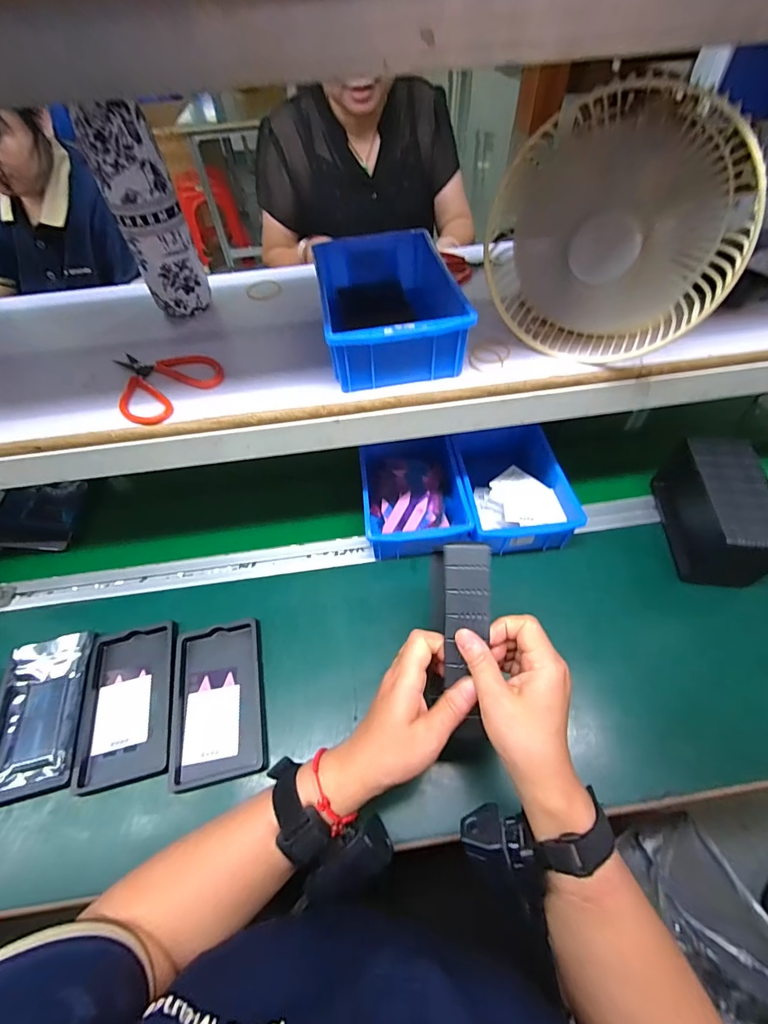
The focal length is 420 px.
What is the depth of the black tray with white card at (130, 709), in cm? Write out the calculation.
Opposite edges: (129, 631), (120, 786)
Real size ~ 17.0 cm
Apparent size = sqrt((129 - 120)**2 + (786 - 631)**2) = 155 px
Distance = focal length * real size / apparent size = 420 * 17.0 / 155 = 46.1 cm
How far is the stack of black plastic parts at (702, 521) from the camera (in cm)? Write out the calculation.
Opposite edges: (711, 437), (712, 586)
Real size ~ 18.8 cm
Apparent size = sqrt((712 - 711)**2 + (586 - 437)**2) = 149 px
Distance = focal length * real size / apparent size = 420 * 18.8 / 149 = 53.0 cm
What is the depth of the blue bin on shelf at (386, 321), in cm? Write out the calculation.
Opposite edges: (324, 334), (477, 313)
Real size ~ 16.0 cm
Apparent size = sqrt((477 - 324)**2 + (334 - 313)**2) = 154 px
Distance = focal length * real size / apparent size = 420 * 16.0 / 154 = 43.6 cm
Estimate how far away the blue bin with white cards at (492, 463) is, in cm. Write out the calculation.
Opposite edges: (506, 428), (536, 551)
Real size ~ 17.8 cm
Apparent size = sqrt((536 - 506)**2 + (551 - 428)**2) = 127 px
Distance = focal length * real size / apparent size = 420 * 17.8 / 127 = 58.9 cm
